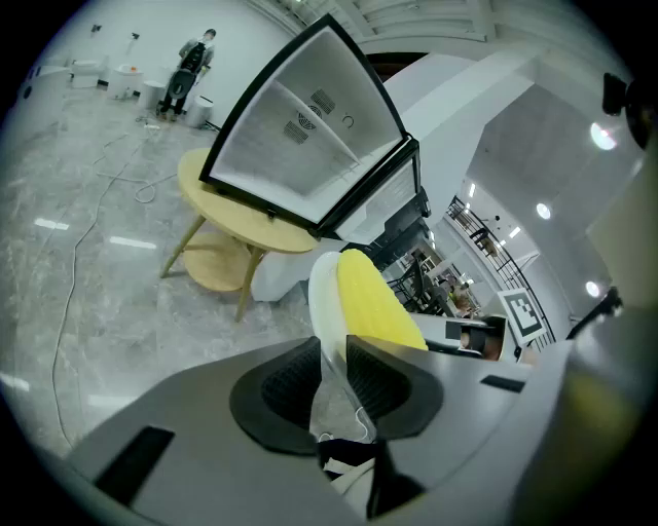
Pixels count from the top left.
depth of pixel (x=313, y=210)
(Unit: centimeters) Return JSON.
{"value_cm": 58.5}
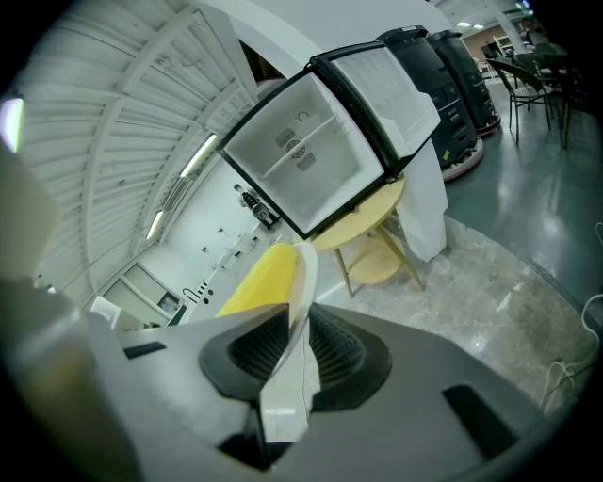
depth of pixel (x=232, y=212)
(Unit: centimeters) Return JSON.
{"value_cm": 401.2}
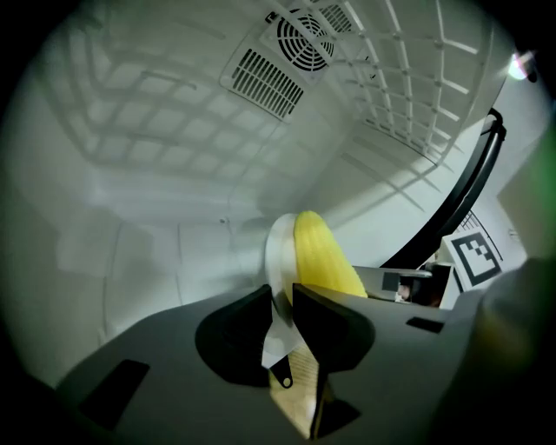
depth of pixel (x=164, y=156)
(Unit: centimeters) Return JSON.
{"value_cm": 10.6}
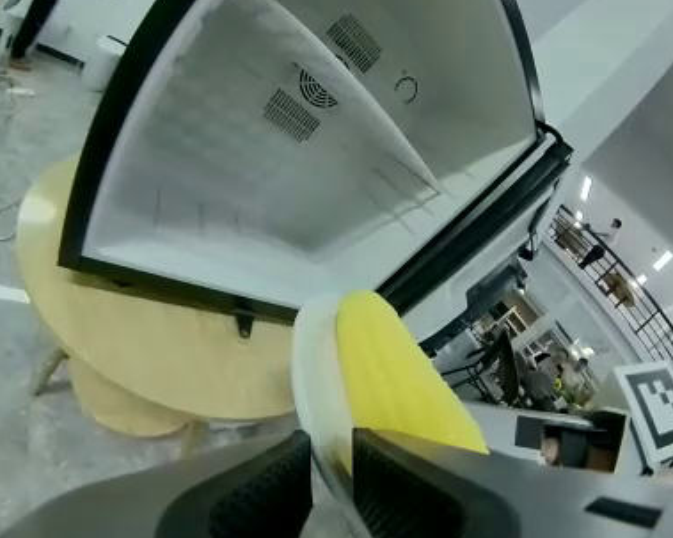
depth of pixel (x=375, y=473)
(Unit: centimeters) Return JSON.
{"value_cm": 7.6}
